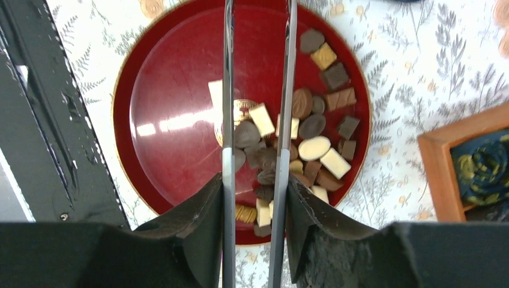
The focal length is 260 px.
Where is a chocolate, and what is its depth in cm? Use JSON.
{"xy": [311, 127], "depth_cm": 30.6}
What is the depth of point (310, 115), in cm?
30.6
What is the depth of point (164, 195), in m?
0.343
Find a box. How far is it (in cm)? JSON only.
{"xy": [446, 137], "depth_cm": 29.9}
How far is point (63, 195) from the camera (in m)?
0.340
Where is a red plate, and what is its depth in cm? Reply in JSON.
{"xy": [167, 124], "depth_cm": 32.2}
